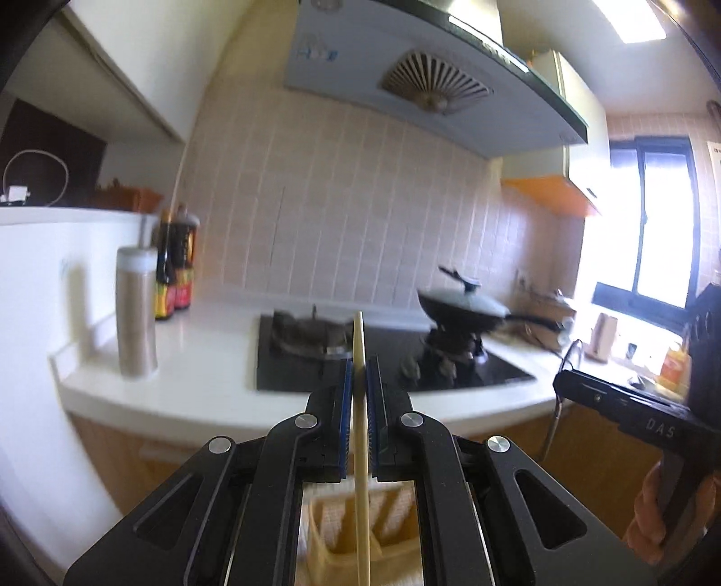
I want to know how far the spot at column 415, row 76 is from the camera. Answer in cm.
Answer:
~59 cm.
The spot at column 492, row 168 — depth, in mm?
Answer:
~1035 mm.
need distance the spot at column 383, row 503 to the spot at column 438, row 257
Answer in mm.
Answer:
~940 mm.
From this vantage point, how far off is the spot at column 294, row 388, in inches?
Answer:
~17 in.
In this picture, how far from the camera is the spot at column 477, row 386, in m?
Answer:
~0.57 m.
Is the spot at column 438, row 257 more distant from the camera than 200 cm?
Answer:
No.
